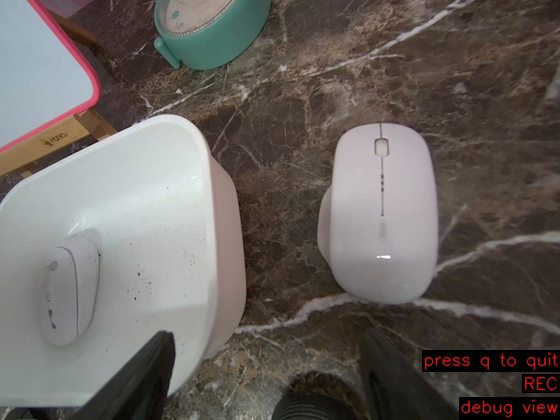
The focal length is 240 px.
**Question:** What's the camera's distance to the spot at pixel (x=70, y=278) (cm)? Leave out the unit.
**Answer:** 20.7

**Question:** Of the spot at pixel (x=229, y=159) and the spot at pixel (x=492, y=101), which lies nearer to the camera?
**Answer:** spot at pixel (x=492, y=101)

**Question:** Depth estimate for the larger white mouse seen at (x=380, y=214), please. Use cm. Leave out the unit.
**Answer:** 13.7

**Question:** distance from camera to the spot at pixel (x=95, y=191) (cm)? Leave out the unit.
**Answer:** 23.4

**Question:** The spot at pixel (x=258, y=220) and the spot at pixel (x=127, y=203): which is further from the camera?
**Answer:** spot at pixel (x=127, y=203)

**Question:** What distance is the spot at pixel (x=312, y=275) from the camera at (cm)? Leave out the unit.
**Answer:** 17.1

